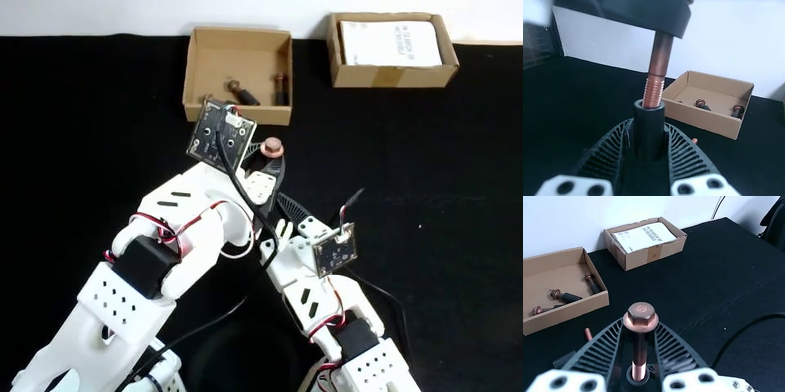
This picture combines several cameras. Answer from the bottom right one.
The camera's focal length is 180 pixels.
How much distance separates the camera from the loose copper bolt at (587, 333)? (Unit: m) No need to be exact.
about 0.35 m
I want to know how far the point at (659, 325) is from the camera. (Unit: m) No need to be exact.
about 0.12 m
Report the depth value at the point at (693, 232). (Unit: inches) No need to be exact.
about 26 in
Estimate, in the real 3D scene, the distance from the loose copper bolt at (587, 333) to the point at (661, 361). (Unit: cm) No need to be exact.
about 30 cm
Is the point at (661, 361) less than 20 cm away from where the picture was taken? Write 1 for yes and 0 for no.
1
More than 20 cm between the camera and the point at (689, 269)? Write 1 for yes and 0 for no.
1
